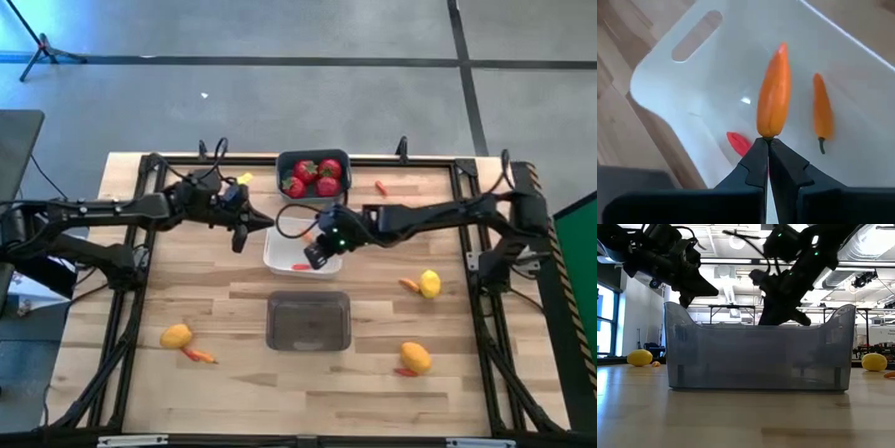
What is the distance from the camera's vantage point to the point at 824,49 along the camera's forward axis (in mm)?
190

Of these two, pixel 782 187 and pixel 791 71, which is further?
pixel 791 71

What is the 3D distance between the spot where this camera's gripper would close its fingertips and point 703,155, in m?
0.083

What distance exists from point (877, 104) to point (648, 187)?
0.219 metres

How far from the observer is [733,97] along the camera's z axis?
21.2 centimetres

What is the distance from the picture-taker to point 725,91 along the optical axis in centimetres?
21.5

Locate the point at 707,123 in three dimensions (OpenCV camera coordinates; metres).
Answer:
(-0.041, 0.012, 0.215)

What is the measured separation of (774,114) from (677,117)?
11.8 cm

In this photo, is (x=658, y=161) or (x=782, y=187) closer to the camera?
(x=782, y=187)

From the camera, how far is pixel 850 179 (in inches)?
6.18

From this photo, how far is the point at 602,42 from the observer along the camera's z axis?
13.11 inches

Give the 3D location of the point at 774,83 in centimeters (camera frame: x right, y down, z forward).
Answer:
(1.4, -1.4, 9.8)

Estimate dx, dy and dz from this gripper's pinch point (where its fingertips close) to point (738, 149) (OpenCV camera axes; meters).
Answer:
(-0.021, 0.016, 0.083)

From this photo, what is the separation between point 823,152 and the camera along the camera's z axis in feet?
0.552

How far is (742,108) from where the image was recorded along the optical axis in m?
0.207

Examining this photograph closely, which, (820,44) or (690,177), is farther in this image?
(690,177)

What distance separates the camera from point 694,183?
0.714 feet

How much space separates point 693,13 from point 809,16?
117mm

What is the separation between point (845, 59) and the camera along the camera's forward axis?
18.2 centimetres

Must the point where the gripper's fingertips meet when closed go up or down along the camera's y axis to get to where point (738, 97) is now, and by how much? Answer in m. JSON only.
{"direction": "up", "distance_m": 0.033}

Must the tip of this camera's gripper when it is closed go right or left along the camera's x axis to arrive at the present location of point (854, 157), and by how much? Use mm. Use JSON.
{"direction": "right", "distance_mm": 74}

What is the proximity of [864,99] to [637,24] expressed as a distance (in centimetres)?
32.5

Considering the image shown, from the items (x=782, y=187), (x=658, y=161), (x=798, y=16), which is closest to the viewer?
(x=782, y=187)

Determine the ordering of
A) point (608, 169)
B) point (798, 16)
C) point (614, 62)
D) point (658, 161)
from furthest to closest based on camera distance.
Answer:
point (614, 62), point (658, 161), point (798, 16), point (608, 169)

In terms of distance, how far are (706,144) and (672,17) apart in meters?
0.195

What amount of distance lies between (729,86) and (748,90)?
0.87 inches

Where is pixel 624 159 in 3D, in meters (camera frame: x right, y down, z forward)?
(-0.157, 0.062, 0.263)
